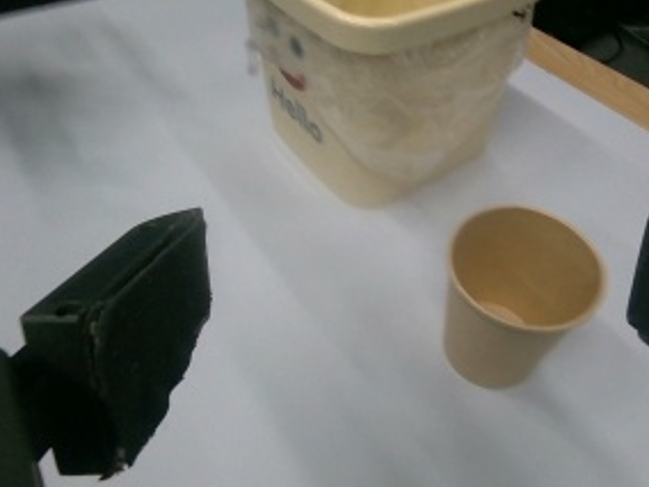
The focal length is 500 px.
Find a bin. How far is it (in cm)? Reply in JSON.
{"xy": [405, 72], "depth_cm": 27.3}
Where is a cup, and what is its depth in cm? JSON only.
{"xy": [526, 289], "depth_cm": 28.7}
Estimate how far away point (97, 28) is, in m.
0.519
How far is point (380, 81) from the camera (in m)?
0.271
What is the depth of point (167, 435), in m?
0.252
